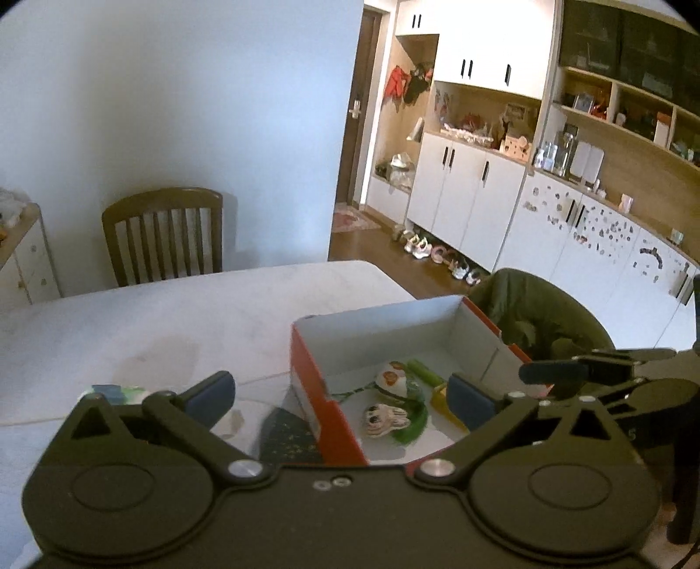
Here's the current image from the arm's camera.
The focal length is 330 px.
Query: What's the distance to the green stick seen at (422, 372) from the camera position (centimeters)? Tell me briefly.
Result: Depth: 46.7 cm.
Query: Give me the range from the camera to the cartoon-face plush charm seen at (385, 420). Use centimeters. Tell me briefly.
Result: 37.5 cm from the camera.
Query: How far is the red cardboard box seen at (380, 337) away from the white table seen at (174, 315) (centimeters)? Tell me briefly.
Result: ~35.0 cm
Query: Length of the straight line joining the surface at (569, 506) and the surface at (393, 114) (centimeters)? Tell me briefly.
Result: Just about 327.1 cm.
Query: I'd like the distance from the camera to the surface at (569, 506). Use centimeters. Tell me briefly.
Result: Close to 3.8 cm.
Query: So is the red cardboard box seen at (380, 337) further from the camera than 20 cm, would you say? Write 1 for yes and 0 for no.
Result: 1
